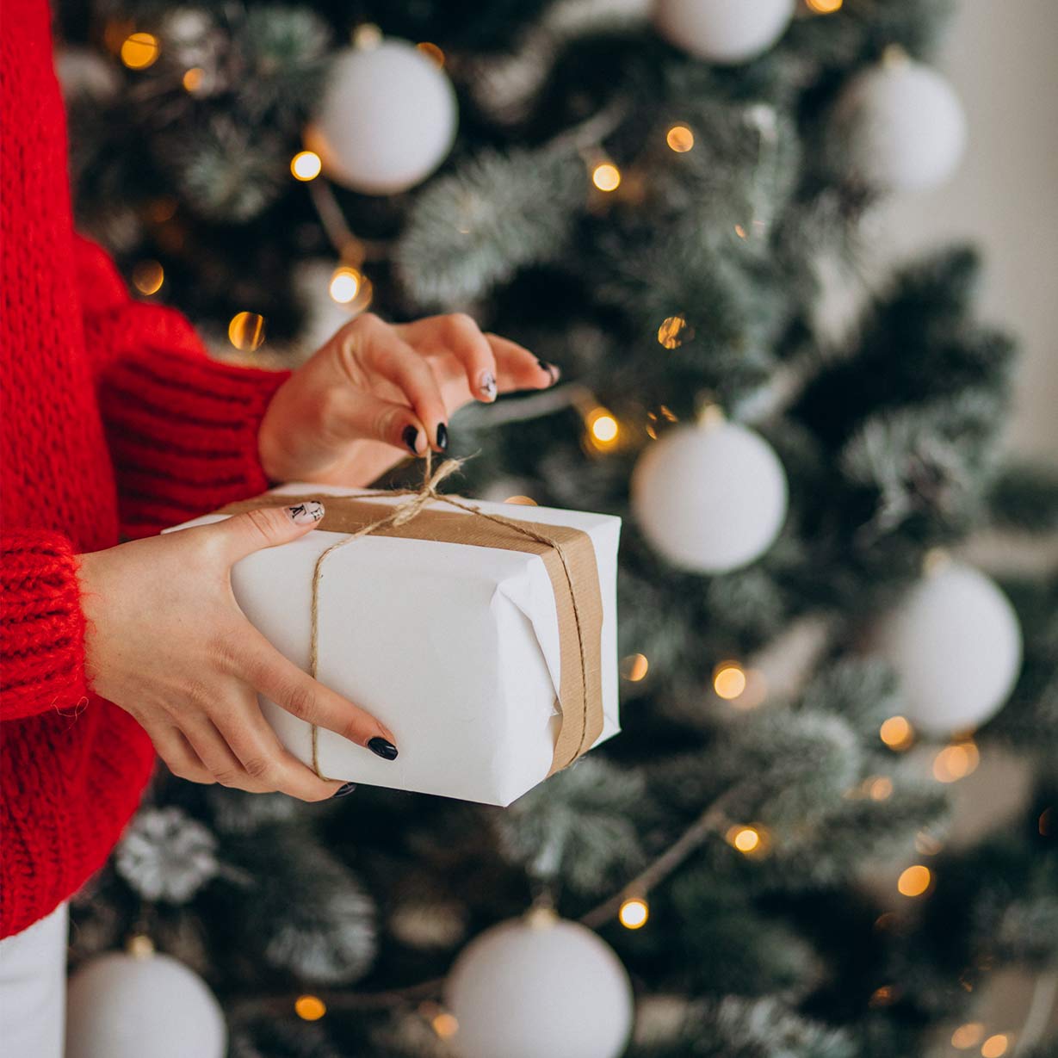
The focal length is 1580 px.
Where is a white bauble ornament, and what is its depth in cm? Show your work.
Location: (953, 647)
Opposite edges: (951, 733), (953, 563)
Size in pixels = √((953 − 951)² + (733 − 563)²) = 170 px
True size ≈ 9.9 cm
Depth = focal length × true size ÷ size in pixels = 1580 × 9.9 ÷ 170 = 92.0 cm
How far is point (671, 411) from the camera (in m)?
0.869
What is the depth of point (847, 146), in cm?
88.1
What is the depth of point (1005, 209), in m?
1.084
